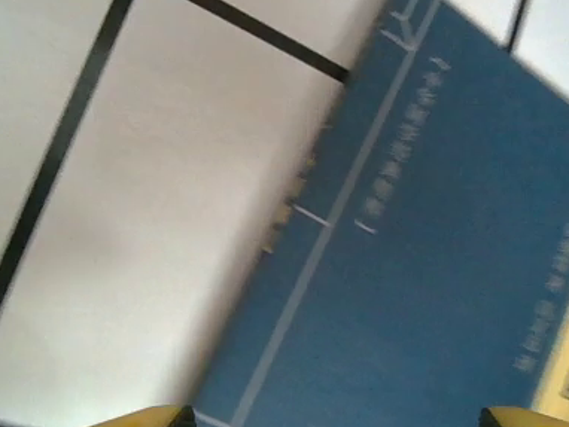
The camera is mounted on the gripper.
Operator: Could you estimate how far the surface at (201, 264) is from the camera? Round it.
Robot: 13 cm
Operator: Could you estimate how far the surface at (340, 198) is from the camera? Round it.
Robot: 14 cm
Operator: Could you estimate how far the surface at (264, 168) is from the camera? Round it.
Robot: 14 cm
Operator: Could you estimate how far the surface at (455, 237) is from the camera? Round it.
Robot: 15 cm
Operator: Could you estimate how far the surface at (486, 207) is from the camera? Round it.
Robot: 15 cm
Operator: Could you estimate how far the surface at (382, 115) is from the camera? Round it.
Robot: 14 cm
